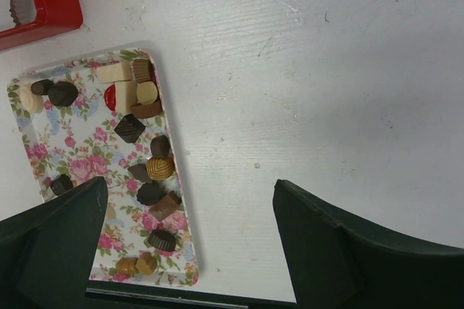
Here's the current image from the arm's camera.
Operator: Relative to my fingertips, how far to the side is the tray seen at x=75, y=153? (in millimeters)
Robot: 152 mm left
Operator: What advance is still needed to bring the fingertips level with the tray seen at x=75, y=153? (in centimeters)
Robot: approx. 16.5 cm
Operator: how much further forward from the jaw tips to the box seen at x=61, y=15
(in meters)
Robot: approx. 0.218 m
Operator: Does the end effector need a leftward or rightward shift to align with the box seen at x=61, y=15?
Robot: left
